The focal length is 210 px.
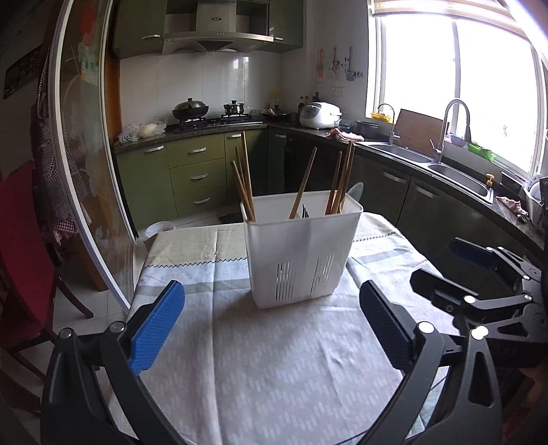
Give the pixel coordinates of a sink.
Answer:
[456, 174]

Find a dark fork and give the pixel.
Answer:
(304, 211)

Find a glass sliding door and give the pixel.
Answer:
[84, 171]

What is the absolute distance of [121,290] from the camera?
0.806 m

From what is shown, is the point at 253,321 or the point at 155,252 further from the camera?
the point at 155,252

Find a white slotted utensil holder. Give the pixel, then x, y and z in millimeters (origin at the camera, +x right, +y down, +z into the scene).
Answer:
[300, 249], at (32, 32, 248)

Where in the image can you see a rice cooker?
(318, 114)

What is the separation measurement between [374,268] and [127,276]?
1245 millimetres

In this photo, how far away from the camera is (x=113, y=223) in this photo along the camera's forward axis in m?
1.030

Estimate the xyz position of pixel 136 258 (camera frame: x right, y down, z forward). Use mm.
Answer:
(-1044, 271, 1360)

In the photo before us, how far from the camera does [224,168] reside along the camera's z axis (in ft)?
5.598

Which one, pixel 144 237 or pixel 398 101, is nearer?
pixel 398 101

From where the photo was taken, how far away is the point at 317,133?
1295mm

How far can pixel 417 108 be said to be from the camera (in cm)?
113.3

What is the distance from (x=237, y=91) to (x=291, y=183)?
120.3 centimetres

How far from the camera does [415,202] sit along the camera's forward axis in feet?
2.632

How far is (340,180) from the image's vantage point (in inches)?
10.76

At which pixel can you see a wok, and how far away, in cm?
(190, 110), 143.7 cm

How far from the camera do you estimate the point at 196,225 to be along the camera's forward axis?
69.22 inches

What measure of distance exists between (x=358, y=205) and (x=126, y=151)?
1.583m

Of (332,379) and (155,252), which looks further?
(155,252)

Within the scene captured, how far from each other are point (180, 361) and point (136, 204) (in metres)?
1.603

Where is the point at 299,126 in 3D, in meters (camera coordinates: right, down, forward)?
(0.203, -0.751, 1.542)
